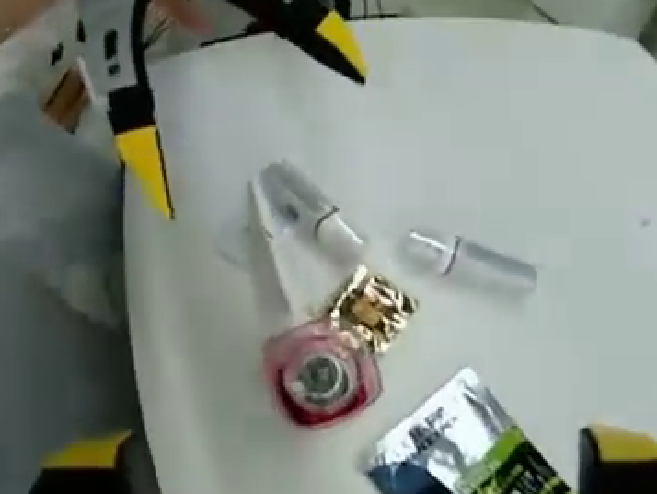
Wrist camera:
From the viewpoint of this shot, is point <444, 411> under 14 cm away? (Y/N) N.
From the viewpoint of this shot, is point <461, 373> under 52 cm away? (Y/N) Y.
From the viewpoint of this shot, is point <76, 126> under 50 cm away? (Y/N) N.
